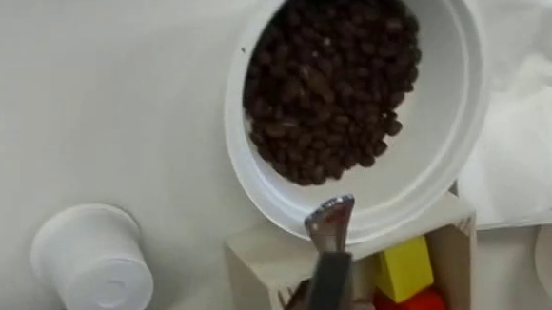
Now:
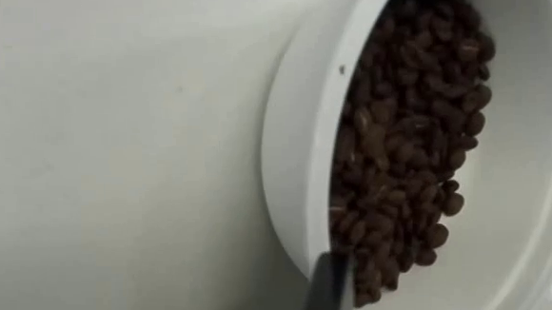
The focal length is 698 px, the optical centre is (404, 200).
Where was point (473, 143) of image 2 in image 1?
[410, 87]
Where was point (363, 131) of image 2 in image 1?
[305, 78]
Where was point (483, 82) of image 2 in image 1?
[414, 46]
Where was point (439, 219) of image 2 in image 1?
[382, 137]
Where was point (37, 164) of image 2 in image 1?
[111, 89]
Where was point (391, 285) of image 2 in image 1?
[336, 177]
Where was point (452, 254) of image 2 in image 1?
[386, 161]
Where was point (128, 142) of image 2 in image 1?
[160, 79]
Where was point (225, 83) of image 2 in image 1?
[218, 47]
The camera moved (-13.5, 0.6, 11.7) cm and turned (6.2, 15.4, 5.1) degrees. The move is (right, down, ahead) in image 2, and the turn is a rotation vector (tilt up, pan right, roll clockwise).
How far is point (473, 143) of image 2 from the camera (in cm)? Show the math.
In image 1: (410, 87)
Lens distortion: small
With the camera's turn undone = (410, 87) rotated by (-6.2, -15.4, -5.1) degrees = (212, 170)
Shift in x = 212 - 473 = -261 px
Pixels from centre = 212 - 404 = -192 px
Depth = (focal length * move right - pixels from centre * move ahead) / shift = (698 * (-13.5) - (-192) * 11.7) / (-261) = (-9423 - (-2246.4)) / (-261) = -7176.6 / (-261) = 27.5 cm
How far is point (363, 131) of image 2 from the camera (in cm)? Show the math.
In image 1: (305, 78)
Lens distortion: small
With the camera's turn undone = (305, 78) rotated by (-6.2, -15.4, -5.1) degrees = (96, 167)
Shift in x = 96 - 363 = -267 px
Pixels from centre = 96 - 404 = -308 px
Depth = (focal length * move right - pixels from centre * move ahead) / shift = (698 * (-13.5) - (-308) * 11.7) / (-267) = (-9423 - (-3603.6)) / (-267) = -5819.4 / (-267) = 21.8 cm
